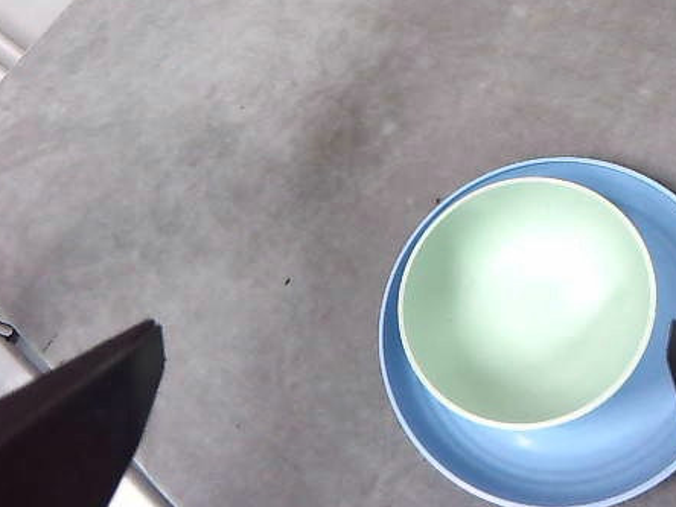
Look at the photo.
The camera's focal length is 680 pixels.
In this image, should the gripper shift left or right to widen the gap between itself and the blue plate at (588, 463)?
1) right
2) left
2) left
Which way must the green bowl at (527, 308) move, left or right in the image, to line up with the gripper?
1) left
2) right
1) left
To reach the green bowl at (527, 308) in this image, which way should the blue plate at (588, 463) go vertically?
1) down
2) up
2) up
